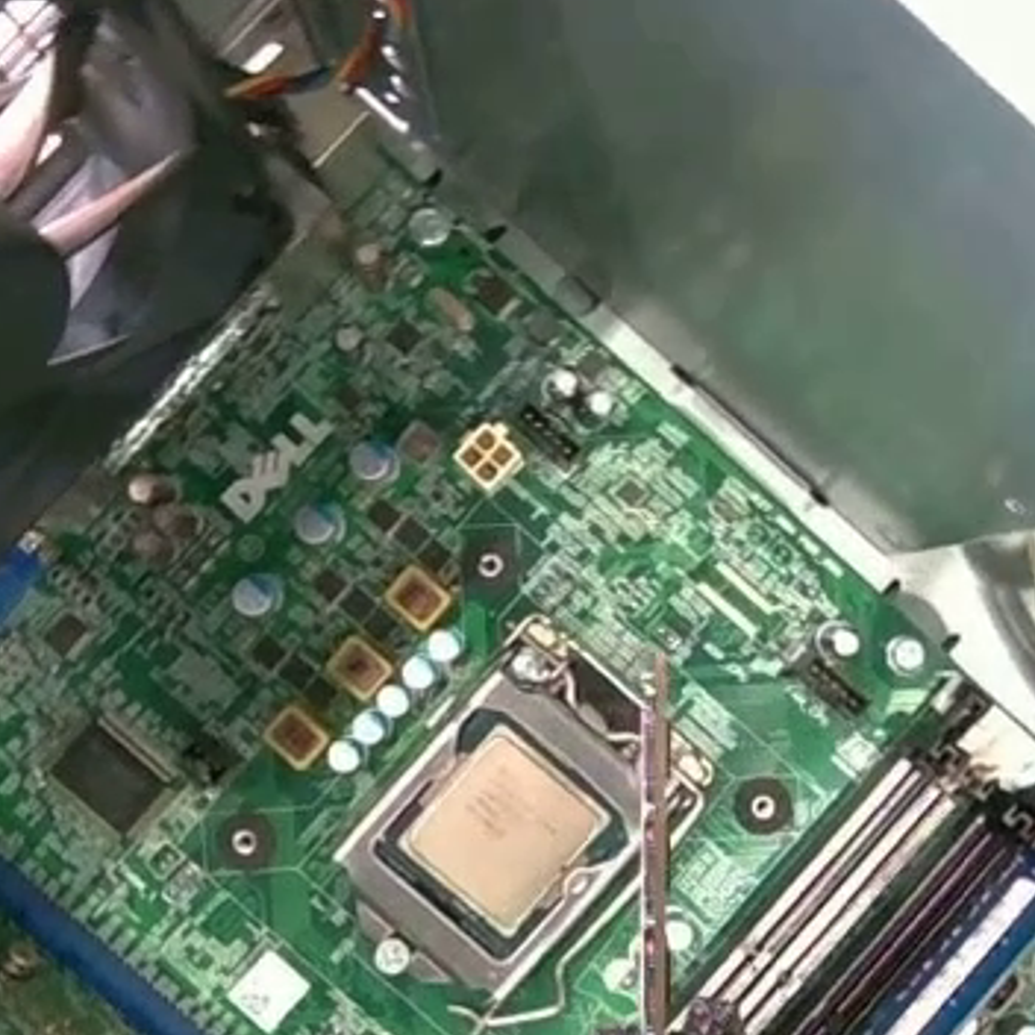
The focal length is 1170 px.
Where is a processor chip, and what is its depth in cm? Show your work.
Pixel: (507, 824)
Endpoints: (450, 894), (555, 768)
Span in pixels = sqrt((555 - 450)^2 + (894 - 768)^2) = 164 px
Real span: about 3.3 cm
Depth = focal length * real span / span in pixels = 1170 * 3.3 / 164 = 23.5 cm
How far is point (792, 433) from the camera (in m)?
0.235
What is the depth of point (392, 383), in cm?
23.9
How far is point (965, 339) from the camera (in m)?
0.144
